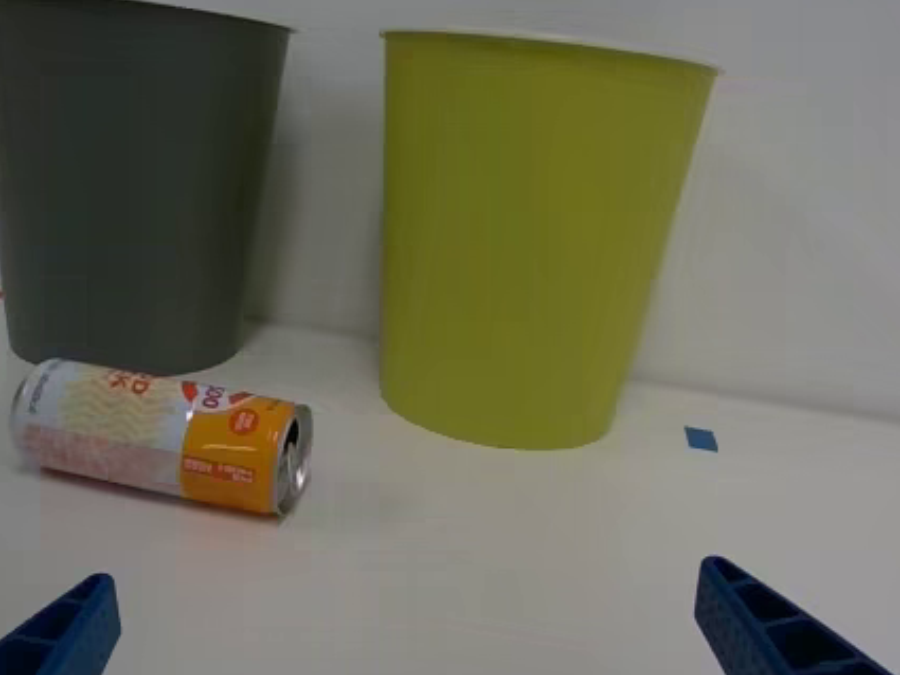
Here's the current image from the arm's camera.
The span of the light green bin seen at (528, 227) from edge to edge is 0.166 m.
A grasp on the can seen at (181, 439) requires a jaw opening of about 0.052 m.
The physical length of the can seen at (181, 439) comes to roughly 0.140 m.
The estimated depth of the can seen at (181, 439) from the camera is 0.370 m.
